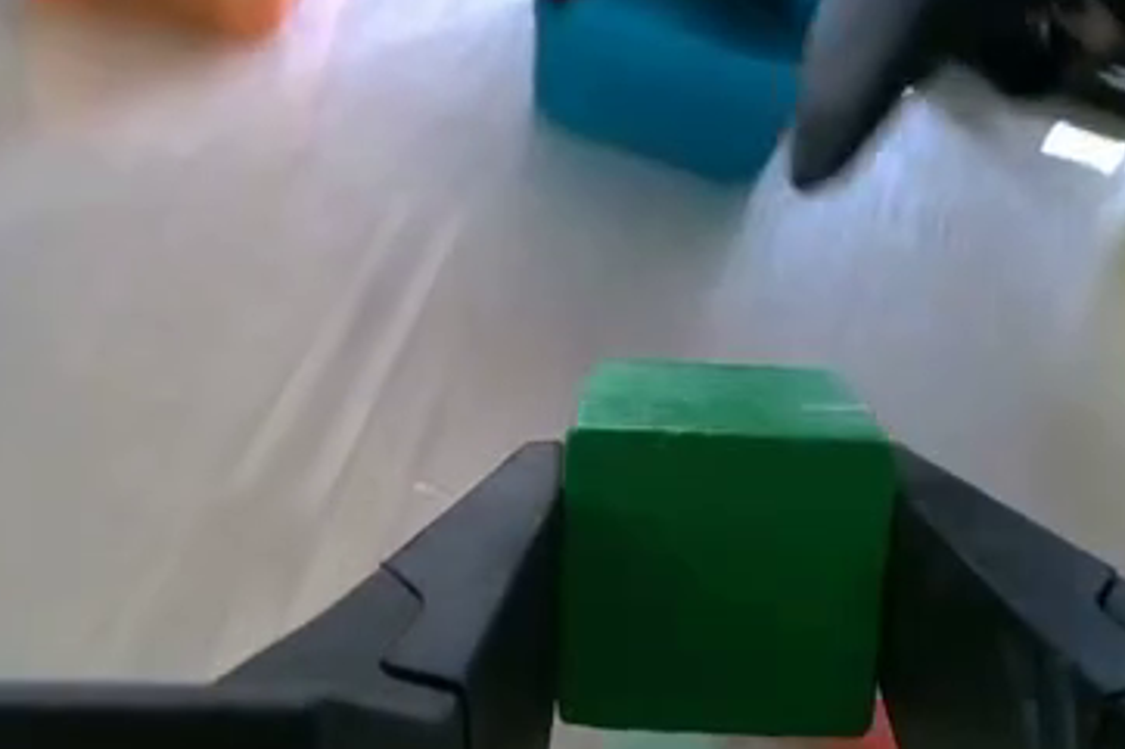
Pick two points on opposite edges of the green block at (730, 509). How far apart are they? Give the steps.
Real span: about 3.6 cm
Edges: (721, 731), (736, 365)
Apparent span = sqrt((736 - 721)^2 + (731 - 365)^2) = 366 px
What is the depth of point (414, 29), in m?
0.484
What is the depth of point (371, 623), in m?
0.068
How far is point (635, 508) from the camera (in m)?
0.087
